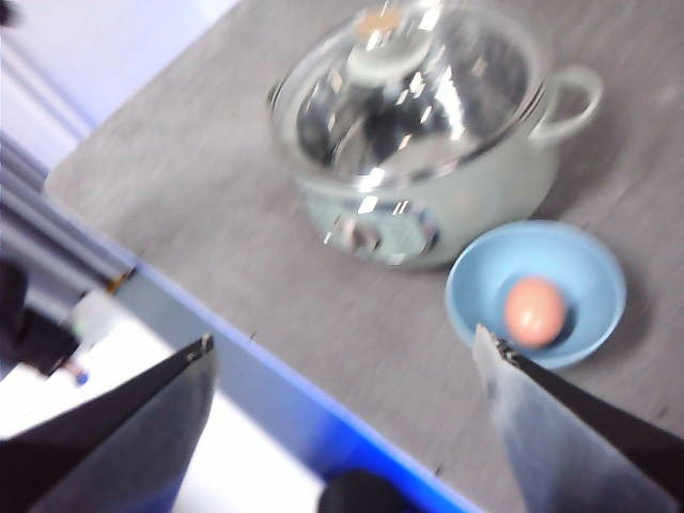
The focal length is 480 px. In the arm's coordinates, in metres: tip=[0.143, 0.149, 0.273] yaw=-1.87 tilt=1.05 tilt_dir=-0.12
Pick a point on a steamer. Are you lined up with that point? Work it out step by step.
Steamer: at (428, 128)
Spot straight below the gripper: below the picture
Error right in the picture: about 0.020 m
Error up in the picture: about 0.347 m
Picture right, in the arm's axes = (cos(yaw), sin(yaw)) = (cos(-1.87), sin(-1.87)) = (-0.295, -0.956)
Picture up, in the arm's axes = (-sin(yaw), cos(yaw)) = (0.956, -0.295)
Move = error right * picture right + error up * picture up = 0.020 * (-0.295, -0.956) + 0.347 * (0.956, -0.295) = (0.326, -0.121) m
Goal = tip + move = (0.143, 0.149) + (0.326, -0.121) = (0.469, 0.028) m
Length of the move = sqrt(0.326^2 + (-0.121)^2) = 0.348 m
Lined up (within 0.02 m)? 0.348 >= 0.02, so no
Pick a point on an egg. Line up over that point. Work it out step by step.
Egg: at (534, 310)
Spot straight below the gripper: below the picture
Error right in the picture: about 0.078 m
Error up in the picture: about 0.126 m
Picture right, in the arm's axes = (cos(yaw), sin(yaw)) = (cos(-1.87), sin(-1.87)) = (-0.295, -0.956)
Picture up, in the arm's axes = (-sin(yaw), cos(yaw)) = (0.956, -0.295)
Move = error right * picture right + error up * picture up = 0.078 * (-0.295, -0.956) + 0.126 * (0.956, -0.295) = (0.097, -0.112) m
Goal = tip + move = (0.143, 0.149) + (0.097, -0.112) = (0.240, 0.037) m
Length of the move = sqrt(0.097^2 + (-0.112)^2) = 0.148 m
Lined up to begin with (within 0.02 m)? 0.148 >= 0.02, so no
